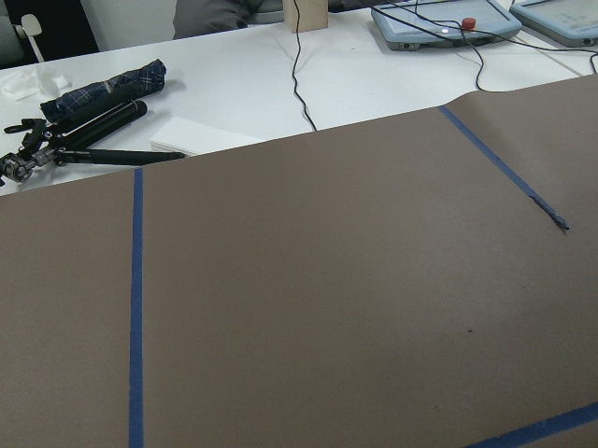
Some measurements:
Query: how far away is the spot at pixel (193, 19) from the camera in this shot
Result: 44.5 in.
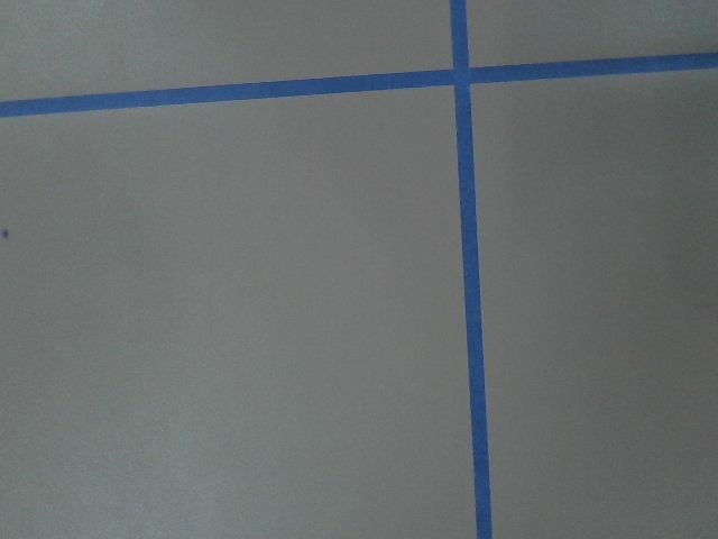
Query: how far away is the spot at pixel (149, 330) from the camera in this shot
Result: 13.5 in.
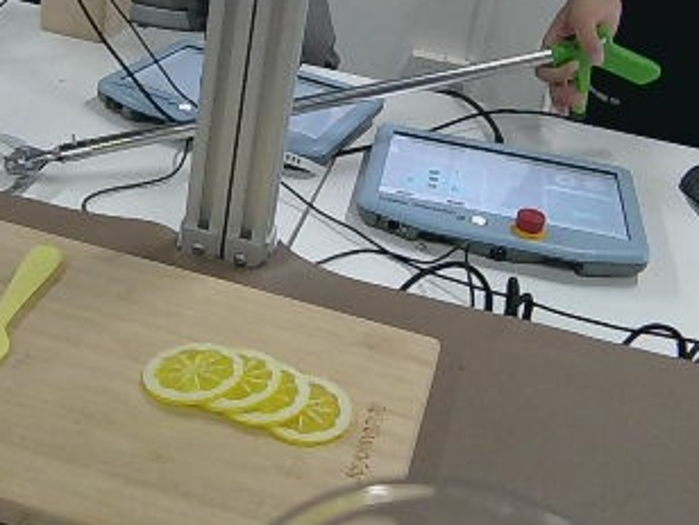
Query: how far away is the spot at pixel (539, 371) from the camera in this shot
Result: 28.8 in.
